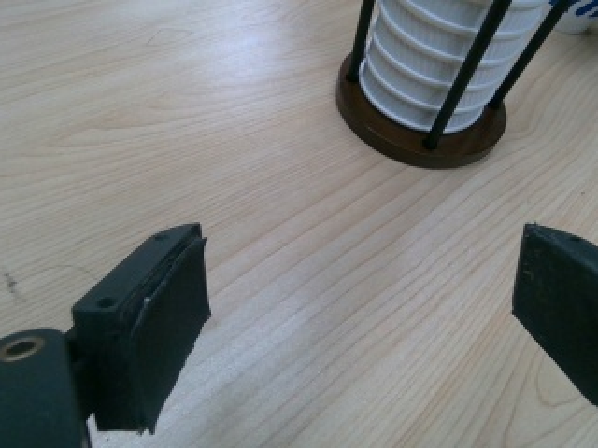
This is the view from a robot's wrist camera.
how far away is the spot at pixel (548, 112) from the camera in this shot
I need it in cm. Approximately 27.1 cm.
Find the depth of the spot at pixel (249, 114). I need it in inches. Approximately 9.2 in.
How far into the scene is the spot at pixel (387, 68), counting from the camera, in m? Approximately 0.212 m.
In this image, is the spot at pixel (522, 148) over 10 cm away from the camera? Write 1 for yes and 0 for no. 1
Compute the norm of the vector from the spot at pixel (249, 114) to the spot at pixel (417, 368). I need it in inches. Approximately 6.3 in.
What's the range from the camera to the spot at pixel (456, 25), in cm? Approximately 17.5 cm.
